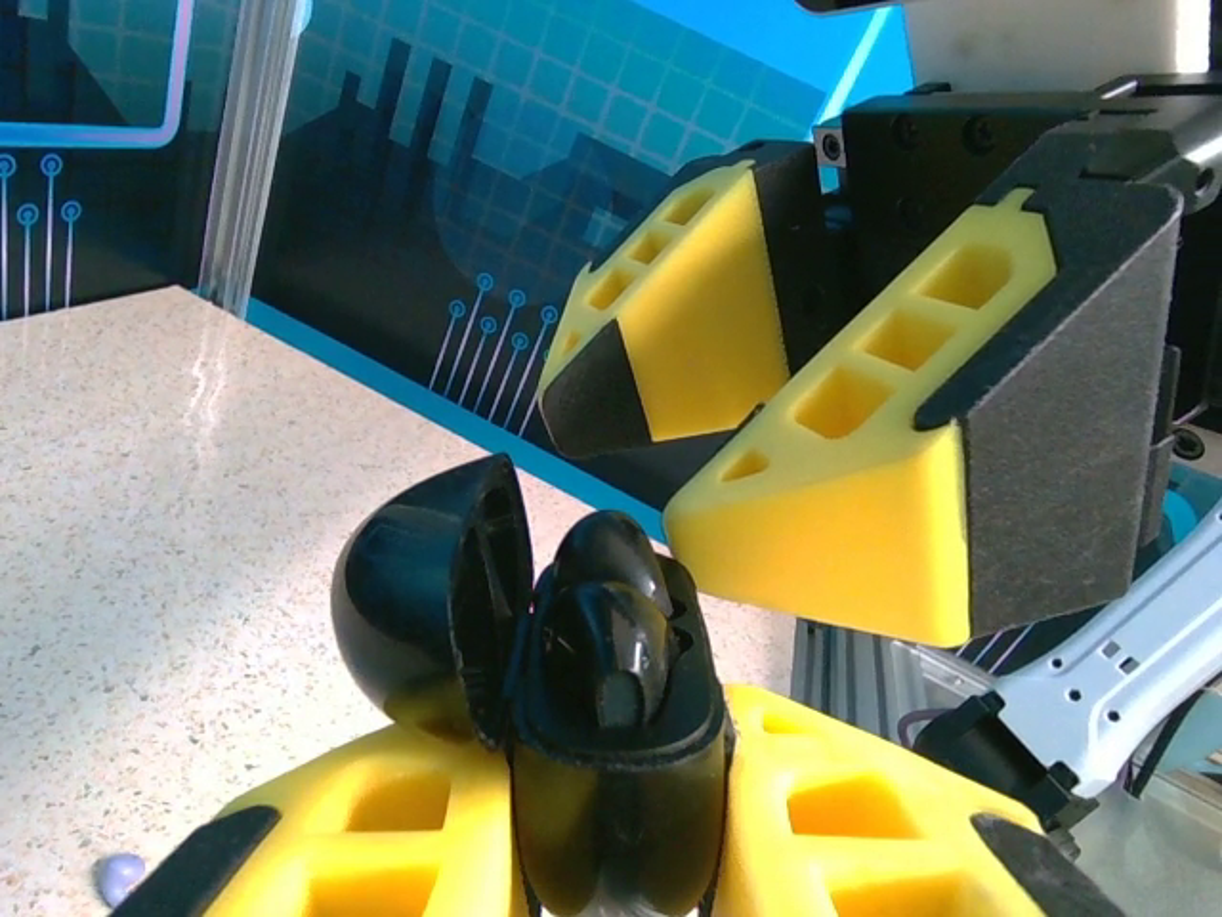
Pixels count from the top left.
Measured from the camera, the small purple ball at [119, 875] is 0.31 metres away.
